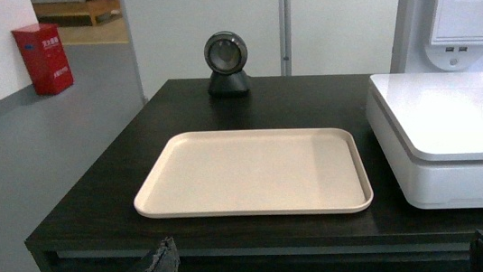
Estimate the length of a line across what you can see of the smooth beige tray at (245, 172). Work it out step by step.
Physical size ≈ 30.2 cm
Edges: (148, 175), (364, 170)
Size in the image = √((364 − 148)² + (175 − 170)²) = 216 px
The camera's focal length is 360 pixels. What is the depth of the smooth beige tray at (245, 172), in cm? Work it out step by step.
Distance from the camera = focal length × physical size / size in the image = 360 × 30.2 / 216 = 50.3 cm
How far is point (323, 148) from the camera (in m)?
0.579
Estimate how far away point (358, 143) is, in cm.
59.8
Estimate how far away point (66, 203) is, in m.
0.477
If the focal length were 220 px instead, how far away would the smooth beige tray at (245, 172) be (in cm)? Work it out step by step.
Distance from the camera = focal length × physical size / size in the image = 220 × 30.2 / 216 = 30.8 cm
